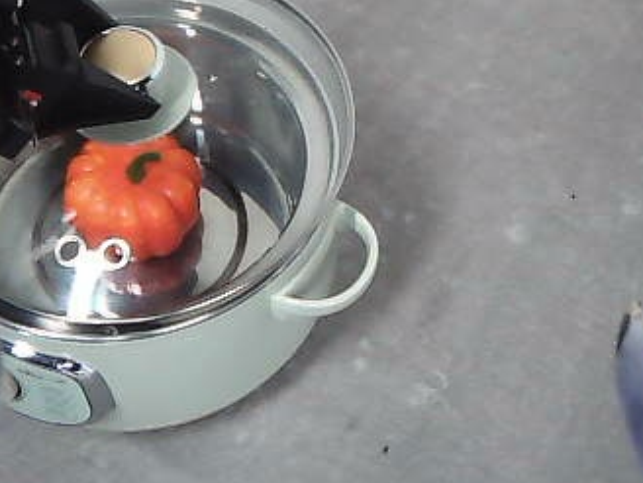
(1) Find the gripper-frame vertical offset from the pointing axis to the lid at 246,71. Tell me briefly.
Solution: Move the gripper 7.1 cm down.
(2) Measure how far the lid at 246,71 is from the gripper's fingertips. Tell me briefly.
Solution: 42.3 cm away.
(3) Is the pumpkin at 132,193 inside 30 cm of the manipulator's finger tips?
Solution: no
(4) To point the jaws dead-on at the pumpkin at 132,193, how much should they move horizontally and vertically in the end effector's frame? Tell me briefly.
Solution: You'd move 10.1 cm left and 12.3 cm down.
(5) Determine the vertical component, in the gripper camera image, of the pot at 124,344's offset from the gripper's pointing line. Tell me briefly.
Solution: Around 15.8 cm down, I think.
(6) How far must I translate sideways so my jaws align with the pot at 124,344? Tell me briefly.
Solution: Roughly 8.8 cm left for the pot at 124,344.
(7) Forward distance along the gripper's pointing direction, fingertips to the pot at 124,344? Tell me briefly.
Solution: The pot at 124,344: 24.5 cm.
